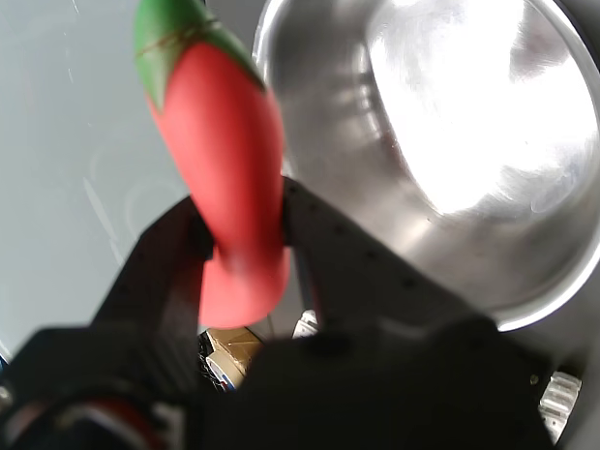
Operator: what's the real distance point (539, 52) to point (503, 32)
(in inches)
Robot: The straight-line distance between point (539, 52) and point (503, 32) is 1.0 inches.
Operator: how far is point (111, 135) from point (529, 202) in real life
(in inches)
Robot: A straight line from point (529, 202) to point (111, 135) would be 15.9 inches long.
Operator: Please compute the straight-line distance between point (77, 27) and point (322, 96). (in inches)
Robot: Point (77, 27) and point (322, 96) are 11.9 inches apart.
